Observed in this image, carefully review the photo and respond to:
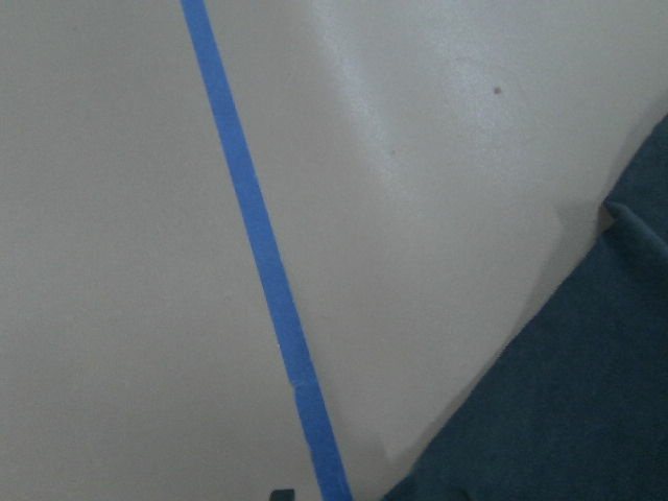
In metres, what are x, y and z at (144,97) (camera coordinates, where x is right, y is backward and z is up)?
(-0.080, -0.206, 0.066)

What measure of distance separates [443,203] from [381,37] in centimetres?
8.5

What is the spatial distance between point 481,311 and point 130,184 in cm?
14.9

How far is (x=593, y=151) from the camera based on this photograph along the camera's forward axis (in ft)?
0.71

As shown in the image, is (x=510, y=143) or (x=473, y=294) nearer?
(x=473, y=294)

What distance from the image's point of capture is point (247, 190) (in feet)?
0.65

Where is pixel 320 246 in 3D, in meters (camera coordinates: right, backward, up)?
(-0.005, -0.194, 0.003)

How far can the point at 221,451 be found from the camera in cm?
17.1

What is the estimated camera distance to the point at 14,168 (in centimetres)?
19.2

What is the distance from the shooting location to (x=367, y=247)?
0.20 meters

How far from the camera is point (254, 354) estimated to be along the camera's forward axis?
0.18 metres

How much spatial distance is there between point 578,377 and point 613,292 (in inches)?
1.49

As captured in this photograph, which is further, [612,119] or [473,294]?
[612,119]

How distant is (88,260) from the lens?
18.5cm

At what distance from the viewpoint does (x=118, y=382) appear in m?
0.17

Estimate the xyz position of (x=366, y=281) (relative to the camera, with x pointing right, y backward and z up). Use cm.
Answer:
(1.3, -19.2, -1.1)

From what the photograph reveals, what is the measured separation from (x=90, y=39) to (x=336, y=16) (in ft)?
0.36

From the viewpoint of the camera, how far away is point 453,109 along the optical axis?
0.22m

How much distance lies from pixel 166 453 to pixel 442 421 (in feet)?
0.33

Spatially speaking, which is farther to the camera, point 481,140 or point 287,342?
point 481,140

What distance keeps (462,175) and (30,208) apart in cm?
17.5
